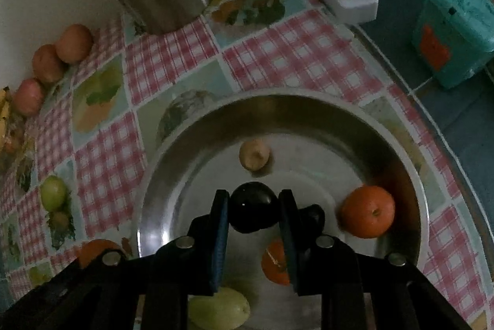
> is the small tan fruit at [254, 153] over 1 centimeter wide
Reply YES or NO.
YES
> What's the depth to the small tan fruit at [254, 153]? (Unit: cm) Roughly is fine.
19 centimeters
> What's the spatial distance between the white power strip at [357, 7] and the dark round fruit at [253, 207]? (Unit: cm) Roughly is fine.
22 centimeters
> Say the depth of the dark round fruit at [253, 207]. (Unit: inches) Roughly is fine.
4 inches
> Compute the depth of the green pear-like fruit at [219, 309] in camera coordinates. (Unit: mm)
142 millimeters
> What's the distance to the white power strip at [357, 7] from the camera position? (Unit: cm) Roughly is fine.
21 centimeters
